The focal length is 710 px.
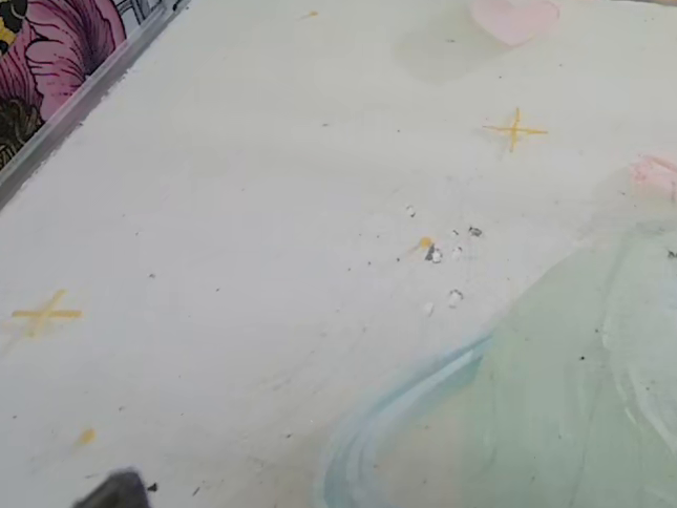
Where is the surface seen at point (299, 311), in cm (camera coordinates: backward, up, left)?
(-27.4, -1.7, 1.1)

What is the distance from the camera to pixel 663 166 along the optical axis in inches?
11.41

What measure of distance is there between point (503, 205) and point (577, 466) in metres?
0.106

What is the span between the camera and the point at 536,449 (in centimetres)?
22.5

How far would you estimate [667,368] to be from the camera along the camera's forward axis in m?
0.232

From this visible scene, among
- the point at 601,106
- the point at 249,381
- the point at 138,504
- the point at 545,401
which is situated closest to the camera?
the point at 138,504

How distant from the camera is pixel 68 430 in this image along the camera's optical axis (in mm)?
260

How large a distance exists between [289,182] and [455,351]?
108 mm

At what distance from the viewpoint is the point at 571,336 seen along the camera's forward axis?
24.7 cm

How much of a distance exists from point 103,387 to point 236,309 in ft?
0.150

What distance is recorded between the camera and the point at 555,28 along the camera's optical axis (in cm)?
36.6

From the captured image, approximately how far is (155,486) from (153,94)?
189 millimetres

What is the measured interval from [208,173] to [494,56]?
0.496ft

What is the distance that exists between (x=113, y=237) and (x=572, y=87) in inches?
8.38

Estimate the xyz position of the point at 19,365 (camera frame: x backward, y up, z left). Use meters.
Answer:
(-0.279, -0.031, 0.101)

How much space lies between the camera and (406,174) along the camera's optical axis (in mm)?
311

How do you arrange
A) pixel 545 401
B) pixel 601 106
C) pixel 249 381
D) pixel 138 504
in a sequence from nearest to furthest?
1. pixel 138 504
2. pixel 545 401
3. pixel 249 381
4. pixel 601 106

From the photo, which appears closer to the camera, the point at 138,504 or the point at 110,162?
the point at 138,504

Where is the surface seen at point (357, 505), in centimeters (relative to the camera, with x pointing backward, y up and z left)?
(-22.7, -6.6, -0.9)

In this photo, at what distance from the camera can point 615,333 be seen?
0.801ft

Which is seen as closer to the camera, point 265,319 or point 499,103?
point 265,319

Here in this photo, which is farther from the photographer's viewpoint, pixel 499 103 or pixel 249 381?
pixel 499 103

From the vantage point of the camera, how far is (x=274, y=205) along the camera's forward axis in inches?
12.19
